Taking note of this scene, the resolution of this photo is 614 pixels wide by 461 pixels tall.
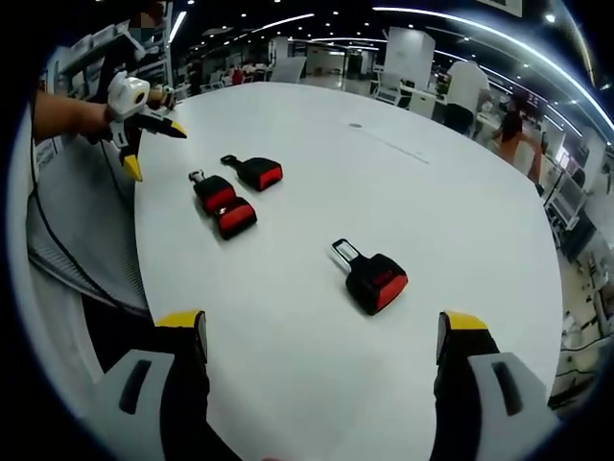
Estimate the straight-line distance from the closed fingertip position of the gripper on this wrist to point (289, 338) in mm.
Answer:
61

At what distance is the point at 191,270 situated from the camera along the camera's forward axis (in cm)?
20.9

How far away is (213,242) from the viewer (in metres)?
0.241

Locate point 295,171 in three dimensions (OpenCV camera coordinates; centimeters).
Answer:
(-3.2, -11.2, 37.2)

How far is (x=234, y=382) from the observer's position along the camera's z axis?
0.131 m

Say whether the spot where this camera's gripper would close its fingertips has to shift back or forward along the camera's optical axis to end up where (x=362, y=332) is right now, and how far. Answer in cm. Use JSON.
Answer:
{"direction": "forward", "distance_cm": 4.8}

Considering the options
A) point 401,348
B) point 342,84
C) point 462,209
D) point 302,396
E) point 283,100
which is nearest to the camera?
point 302,396

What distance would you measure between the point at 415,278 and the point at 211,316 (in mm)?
233

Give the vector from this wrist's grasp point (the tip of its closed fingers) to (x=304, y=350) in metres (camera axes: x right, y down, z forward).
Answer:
(-0.011, 0.045, 0.035)

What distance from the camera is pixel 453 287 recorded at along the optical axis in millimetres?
209

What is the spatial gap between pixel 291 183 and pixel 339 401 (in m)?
0.317

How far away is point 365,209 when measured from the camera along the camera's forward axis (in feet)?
0.999

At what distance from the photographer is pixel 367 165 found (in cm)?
41.7

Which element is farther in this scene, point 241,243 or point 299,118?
point 299,118

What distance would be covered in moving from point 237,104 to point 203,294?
91.3 centimetres

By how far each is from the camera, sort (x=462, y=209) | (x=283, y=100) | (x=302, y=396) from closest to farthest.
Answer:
(x=302, y=396) < (x=462, y=209) < (x=283, y=100)

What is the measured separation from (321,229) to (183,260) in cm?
18.5

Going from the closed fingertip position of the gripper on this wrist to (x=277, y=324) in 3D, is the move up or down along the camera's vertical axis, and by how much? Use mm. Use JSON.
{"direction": "down", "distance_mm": 26}

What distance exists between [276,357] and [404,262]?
0.602 feet

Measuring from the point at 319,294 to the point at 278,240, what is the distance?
0.286 feet

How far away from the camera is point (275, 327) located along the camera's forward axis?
0.174 metres

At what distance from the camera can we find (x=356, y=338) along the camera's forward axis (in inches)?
6.66

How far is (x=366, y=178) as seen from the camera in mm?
374

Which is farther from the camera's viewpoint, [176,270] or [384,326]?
[176,270]

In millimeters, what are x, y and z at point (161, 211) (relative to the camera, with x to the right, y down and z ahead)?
(-255, -32, 276)

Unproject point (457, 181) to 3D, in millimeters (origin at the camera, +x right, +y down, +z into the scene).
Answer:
(379, -128, 424)

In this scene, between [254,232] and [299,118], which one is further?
[299,118]
